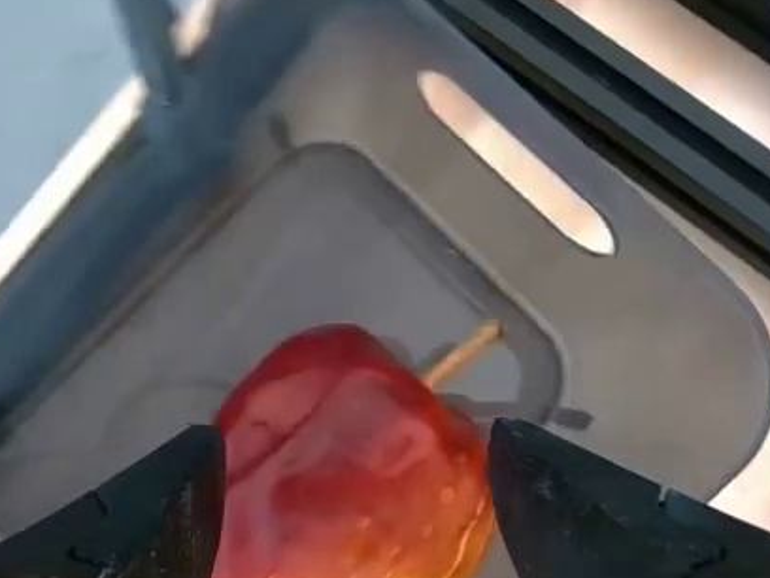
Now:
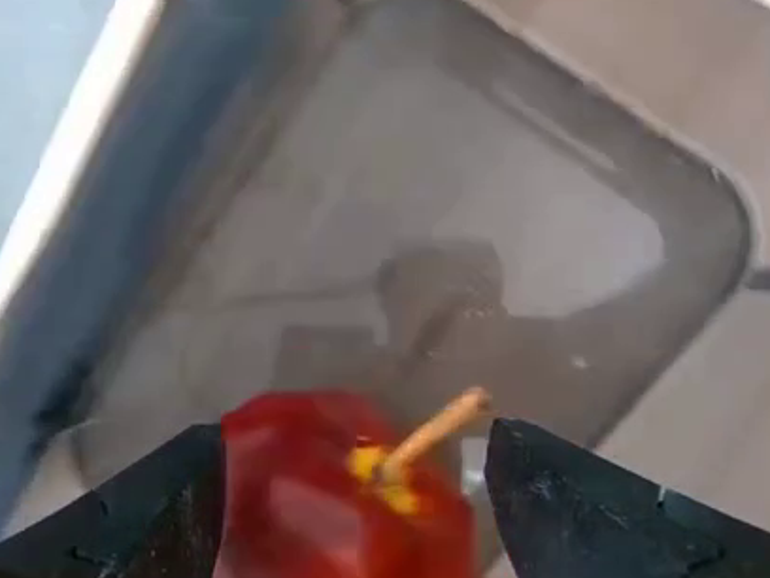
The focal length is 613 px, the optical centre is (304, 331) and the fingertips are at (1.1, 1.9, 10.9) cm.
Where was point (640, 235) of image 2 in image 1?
[496, 365]
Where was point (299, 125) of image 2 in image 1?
[230, 233]
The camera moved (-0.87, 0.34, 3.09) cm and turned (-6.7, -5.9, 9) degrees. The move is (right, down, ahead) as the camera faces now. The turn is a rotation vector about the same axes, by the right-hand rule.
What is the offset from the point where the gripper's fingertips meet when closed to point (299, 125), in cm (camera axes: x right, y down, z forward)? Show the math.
In image 1: (230, 233)
Lens distortion: small
Without the rotation = (230, 233) rotated by (6.7, 5.9, -9) degrees = (272, 167)
Shift in y = 167 - 125 = 42 px
Pixels from centre = 167 - 331 = -164 px
Depth = (focal length * move down - pixels from centre * move ahead) / shift = (613 * 0.34 - (-164) * 3.09) / 42 = (208.42 - (-506.76)) / 42 = 715.18 / 42 = 17.0 cm
Right of the camera = (x - centre x) * depth / focal length = (299 - 304) * 17.0 / 613 = -0.1 cm
Down from the camera = (y - centre y) * depth / focal length = (125 - 331) * 17.0 / 613 = -5.7 cm
From the fingertips = (right, down, depth) - fingertips = (-0.1, -5.7, 17.0) - (1.1, 1.9, 10.9) = (-1.2, -7.6, 6.1) cm
Would the fingertips close on that exact spot? no
